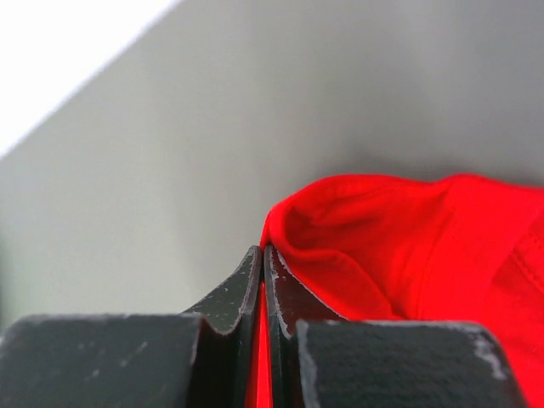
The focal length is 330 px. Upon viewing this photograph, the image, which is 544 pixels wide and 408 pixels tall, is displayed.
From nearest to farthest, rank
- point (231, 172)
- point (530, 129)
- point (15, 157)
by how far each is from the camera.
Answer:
point (530, 129), point (231, 172), point (15, 157)

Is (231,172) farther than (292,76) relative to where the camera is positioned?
Yes

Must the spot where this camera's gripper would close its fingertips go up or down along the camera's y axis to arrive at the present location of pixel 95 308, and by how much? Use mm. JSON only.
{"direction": "down", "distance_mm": 56}

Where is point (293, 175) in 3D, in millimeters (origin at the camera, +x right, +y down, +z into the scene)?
(10, -14, 154)

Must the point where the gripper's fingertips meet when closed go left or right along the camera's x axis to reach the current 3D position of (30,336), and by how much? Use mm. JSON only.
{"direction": "left", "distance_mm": 20}

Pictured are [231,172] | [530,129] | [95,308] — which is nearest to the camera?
[530,129]

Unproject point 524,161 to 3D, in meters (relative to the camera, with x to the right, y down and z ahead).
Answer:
(0.085, -0.015, 0.111)

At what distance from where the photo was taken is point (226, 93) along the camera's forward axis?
0.169 metres

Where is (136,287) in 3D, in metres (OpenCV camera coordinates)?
(-0.089, 0.053, 0.218)

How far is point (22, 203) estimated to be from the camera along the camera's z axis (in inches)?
11.34

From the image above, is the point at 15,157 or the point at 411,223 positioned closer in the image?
the point at 411,223

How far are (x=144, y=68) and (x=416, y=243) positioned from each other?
17.8 cm

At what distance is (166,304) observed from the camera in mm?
205

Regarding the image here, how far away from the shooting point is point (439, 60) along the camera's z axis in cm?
12.0

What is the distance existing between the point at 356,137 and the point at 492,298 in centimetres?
8.1

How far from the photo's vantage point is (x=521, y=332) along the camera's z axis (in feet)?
0.397

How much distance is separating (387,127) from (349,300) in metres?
0.076

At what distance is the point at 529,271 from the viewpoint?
12.0cm

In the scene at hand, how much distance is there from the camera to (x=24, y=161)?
28.0cm

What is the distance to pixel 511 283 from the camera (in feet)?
0.402

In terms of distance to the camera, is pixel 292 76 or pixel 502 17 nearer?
pixel 502 17

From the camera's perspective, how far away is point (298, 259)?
15.1cm

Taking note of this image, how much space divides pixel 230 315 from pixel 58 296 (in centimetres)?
26.1

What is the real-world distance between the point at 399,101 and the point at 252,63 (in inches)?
2.82

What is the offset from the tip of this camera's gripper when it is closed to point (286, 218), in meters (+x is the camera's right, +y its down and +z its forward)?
(0.010, -0.015, 0.001)

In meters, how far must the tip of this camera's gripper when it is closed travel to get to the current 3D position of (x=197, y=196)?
0.058

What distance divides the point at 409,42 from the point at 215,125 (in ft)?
0.319
